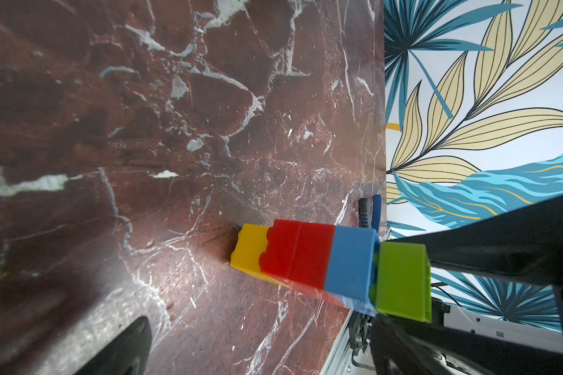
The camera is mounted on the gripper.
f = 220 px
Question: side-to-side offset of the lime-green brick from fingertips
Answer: 6.6 centimeters right.

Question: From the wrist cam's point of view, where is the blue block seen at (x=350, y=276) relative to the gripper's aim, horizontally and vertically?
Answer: 4.2 centimeters right / 1.1 centimeters up.

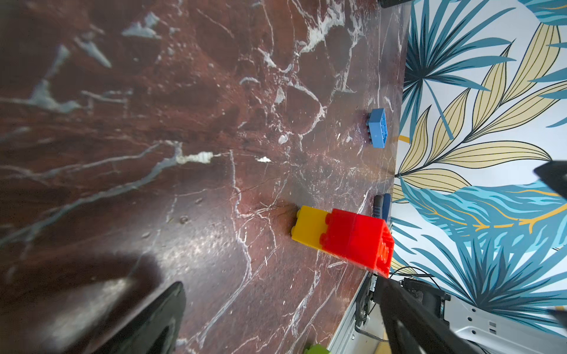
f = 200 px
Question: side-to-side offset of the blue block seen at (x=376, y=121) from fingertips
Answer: 15.8 centimeters right.

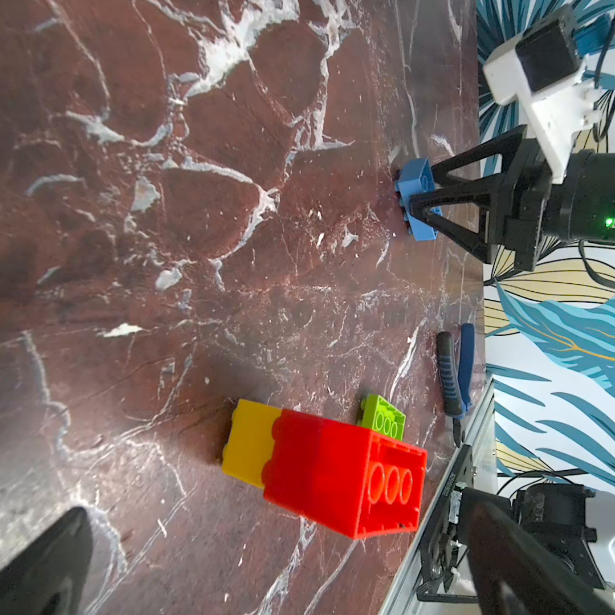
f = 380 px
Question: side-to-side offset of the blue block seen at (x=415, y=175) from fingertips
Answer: 11.6 centimeters right.

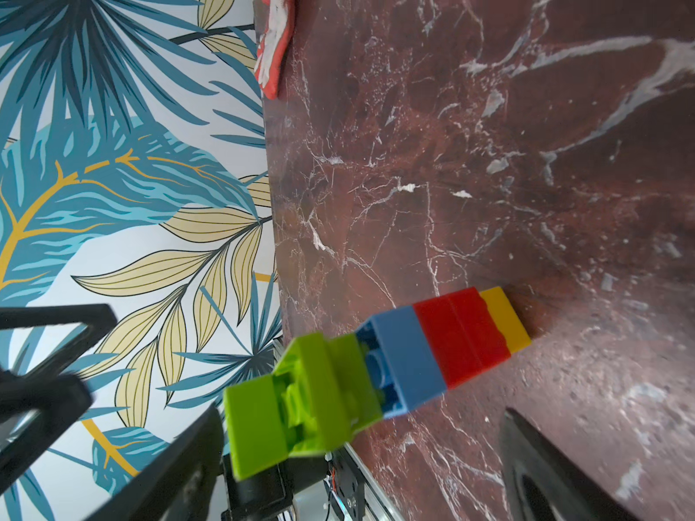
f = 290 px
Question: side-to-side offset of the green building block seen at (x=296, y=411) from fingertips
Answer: 2.3 centimeters left.

